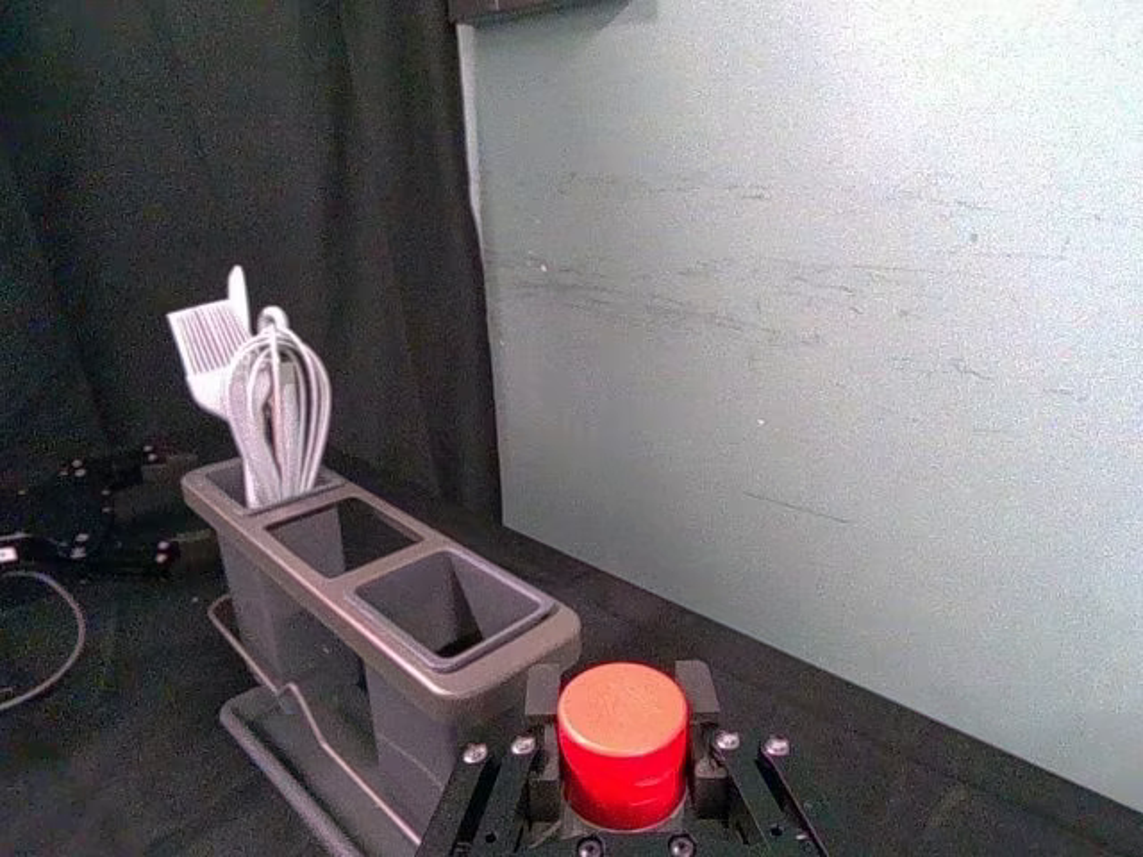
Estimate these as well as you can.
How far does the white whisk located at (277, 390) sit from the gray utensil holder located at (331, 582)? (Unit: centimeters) 11.0cm
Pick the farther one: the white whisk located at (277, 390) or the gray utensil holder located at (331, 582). The white whisk
